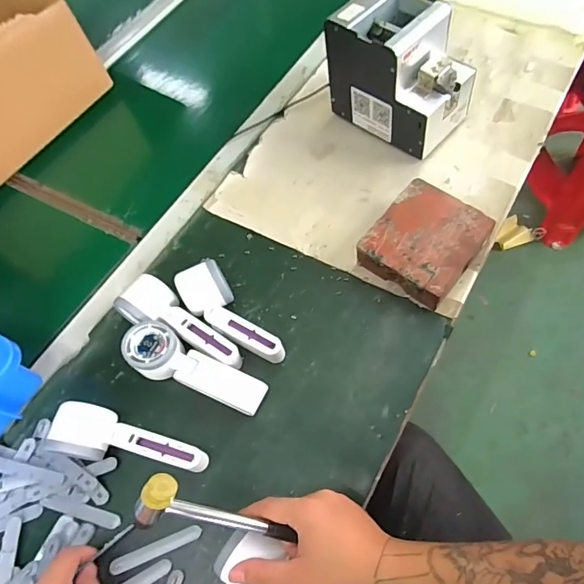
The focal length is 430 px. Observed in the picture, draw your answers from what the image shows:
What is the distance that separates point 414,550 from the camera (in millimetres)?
331

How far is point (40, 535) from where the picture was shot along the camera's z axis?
0.478 metres

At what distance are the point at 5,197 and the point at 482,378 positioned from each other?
120.5 centimetres

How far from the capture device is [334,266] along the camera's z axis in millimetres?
598

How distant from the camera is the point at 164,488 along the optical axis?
1.147 ft

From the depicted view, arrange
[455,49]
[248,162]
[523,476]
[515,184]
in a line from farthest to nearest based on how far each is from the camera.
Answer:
[523,476]
[455,49]
[248,162]
[515,184]

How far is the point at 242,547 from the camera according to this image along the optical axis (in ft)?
1.264

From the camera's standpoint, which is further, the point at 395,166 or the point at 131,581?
the point at 395,166

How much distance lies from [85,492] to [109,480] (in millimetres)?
25

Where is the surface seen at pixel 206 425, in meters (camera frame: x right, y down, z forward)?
(-0.098, 0.162, 0.511)

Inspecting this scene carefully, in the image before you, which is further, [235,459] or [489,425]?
[489,425]

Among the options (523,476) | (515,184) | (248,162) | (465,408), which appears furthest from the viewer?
(465,408)

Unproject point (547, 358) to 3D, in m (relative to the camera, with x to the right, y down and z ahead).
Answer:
(0.765, 0.199, 1.155)

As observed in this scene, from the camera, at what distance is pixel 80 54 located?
78.5cm

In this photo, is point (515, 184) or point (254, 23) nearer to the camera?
point (515, 184)

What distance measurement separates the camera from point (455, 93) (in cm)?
62.8

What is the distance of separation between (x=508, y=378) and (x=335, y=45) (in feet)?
3.267

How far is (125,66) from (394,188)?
61.1 cm

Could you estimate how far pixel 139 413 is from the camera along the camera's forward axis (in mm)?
538

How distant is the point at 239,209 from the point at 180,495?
0.401 meters

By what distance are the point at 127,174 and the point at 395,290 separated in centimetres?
62.1

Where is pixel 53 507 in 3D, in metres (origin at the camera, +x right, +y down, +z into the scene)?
(-0.260, 0.244, 0.492)

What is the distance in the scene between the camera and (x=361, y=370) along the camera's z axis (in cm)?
51.2
